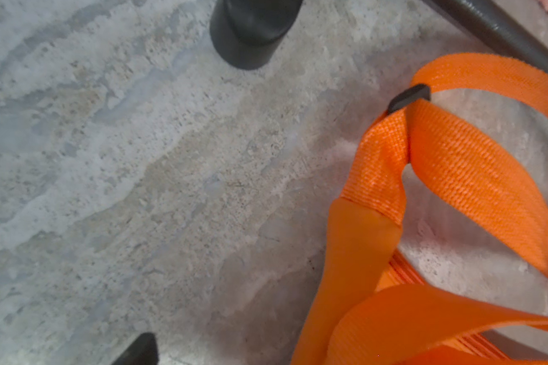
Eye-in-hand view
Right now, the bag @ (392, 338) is 4.3 cm from the gripper tips.
